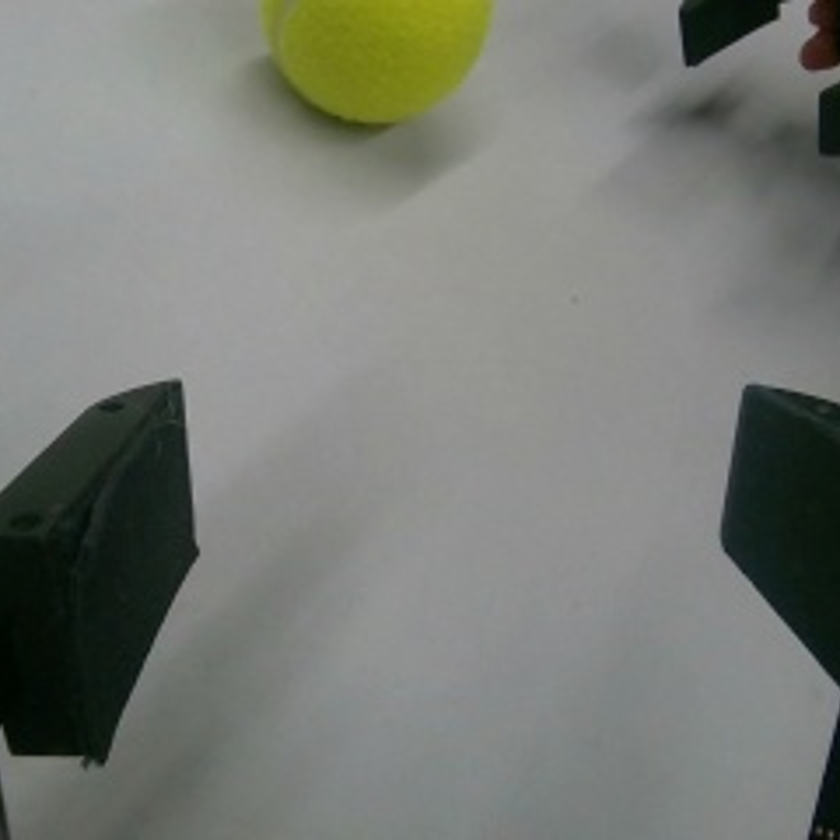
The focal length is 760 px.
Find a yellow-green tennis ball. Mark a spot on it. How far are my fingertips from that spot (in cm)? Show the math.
Where the fingertips would meet: pixel (449, 434), depth ≈ 11.2 cm
Yellow-green tennis ball: pixel (372, 57), depth ≈ 20.1 cm
Ahead = object depth − fingertip depth = 20.1 − 11.2 = 8.9 cm
Right of the fingertips ≈ -1.2 cm
Down from the fingertips ≈ -9.8 cm
Straight-line distance = √(ahead² + right² + down²) = √(8.9² + (-1.2)² + (-9.8)²) = 13.3 cm
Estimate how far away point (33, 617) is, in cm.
6.5
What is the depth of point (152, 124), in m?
0.212
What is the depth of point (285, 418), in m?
0.176
